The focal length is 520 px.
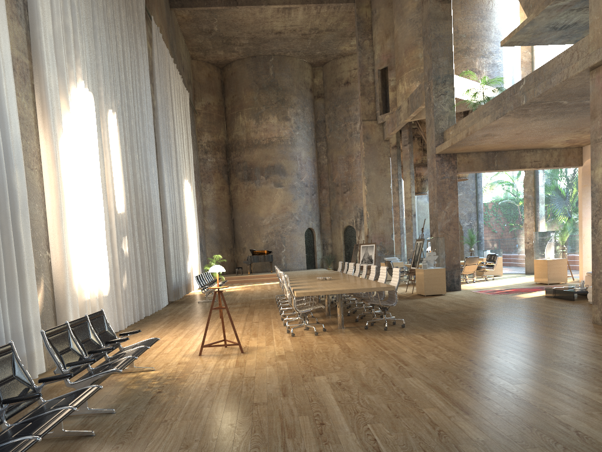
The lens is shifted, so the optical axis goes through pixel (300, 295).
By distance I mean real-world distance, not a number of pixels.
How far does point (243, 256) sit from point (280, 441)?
25.0m

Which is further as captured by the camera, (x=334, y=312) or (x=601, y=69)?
(x=334, y=312)

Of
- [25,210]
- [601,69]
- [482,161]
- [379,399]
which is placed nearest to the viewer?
[379,399]

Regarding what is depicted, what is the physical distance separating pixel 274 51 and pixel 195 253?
1203 cm

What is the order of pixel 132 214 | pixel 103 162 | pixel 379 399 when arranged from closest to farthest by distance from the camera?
1. pixel 379 399
2. pixel 103 162
3. pixel 132 214

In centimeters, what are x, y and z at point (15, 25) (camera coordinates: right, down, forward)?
(-373, -354, 676)

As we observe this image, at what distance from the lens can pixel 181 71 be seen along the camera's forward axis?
22476mm

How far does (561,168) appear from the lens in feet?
48.6

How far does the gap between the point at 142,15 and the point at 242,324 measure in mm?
9593

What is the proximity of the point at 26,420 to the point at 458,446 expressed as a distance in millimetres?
3042

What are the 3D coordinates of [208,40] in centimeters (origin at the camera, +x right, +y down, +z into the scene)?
(-437, -1211, 2455)

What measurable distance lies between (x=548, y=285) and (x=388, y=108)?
1124cm

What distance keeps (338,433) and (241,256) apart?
25.0 meters

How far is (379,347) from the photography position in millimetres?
7272

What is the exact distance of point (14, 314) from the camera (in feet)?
19.2

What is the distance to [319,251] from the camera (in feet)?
95.5

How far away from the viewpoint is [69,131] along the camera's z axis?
7882 mm

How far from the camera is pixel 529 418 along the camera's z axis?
13.4ft

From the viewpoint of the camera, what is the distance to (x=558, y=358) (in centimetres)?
598

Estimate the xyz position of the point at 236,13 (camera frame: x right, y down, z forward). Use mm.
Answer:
(-2758, -11966, 21938)

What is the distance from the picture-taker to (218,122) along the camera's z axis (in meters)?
28.0

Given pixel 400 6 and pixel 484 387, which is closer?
pixel 484 387
